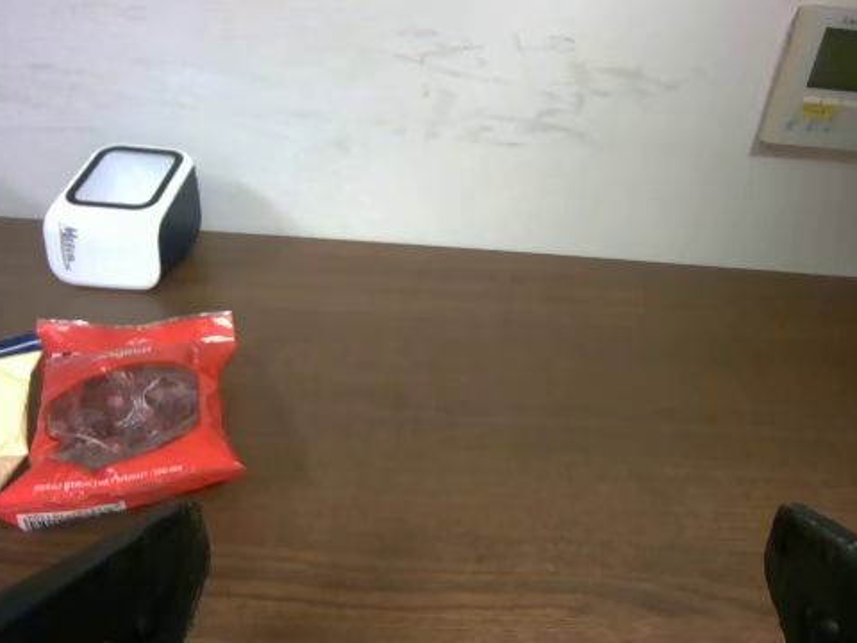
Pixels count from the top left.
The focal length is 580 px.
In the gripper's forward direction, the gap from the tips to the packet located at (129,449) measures 0.164 m.
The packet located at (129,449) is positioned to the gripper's left.
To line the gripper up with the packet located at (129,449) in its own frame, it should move 0.180 m to the left and 0.109 m down.
